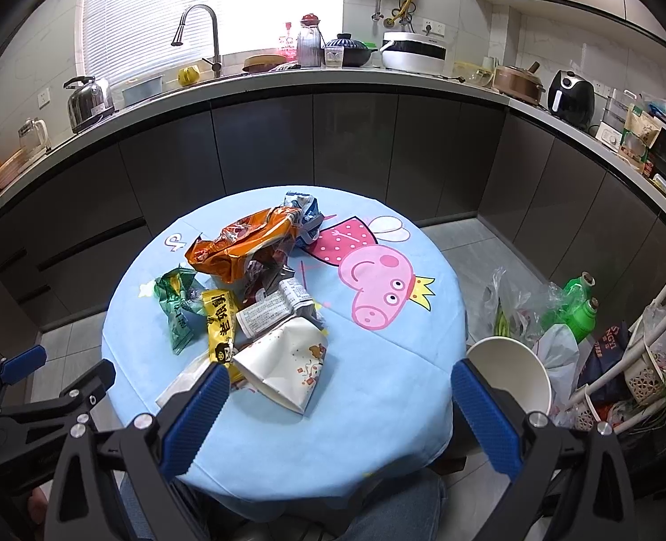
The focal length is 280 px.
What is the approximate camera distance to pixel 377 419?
24.6 cm

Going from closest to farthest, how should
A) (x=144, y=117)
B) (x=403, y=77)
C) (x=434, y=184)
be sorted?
1. (x=144, y=117)
2. (x=403, y=77)
3. (x=434, y=184)

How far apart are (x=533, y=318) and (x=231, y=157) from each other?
120.2 cm

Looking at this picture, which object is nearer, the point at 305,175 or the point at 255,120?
the point at 255,120

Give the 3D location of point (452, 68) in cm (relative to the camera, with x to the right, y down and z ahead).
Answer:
(74.5, -131.1, 127.0)

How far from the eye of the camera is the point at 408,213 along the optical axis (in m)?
1.33

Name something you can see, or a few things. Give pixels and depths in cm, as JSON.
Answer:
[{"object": "white paper bowl", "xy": [515, 371], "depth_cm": 42.3}, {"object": "crushed paper cup", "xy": [287, 367], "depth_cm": 25.2}, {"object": "blue cartoon tablecloth", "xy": [385, 390], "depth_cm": 26.9}]

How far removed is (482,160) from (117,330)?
161.2cm

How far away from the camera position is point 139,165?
2.305 feet

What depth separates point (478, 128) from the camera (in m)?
1.08

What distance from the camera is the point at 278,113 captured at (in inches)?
31.17

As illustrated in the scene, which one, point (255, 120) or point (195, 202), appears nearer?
point (255, 120)

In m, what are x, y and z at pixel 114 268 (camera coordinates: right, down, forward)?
(-0.931, -0.024, 0.894)

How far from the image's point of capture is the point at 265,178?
939 millimetres

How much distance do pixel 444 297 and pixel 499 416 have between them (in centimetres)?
31.0

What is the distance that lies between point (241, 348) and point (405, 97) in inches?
40.87

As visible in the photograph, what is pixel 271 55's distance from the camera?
84.1 cm

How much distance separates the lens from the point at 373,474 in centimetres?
20.9
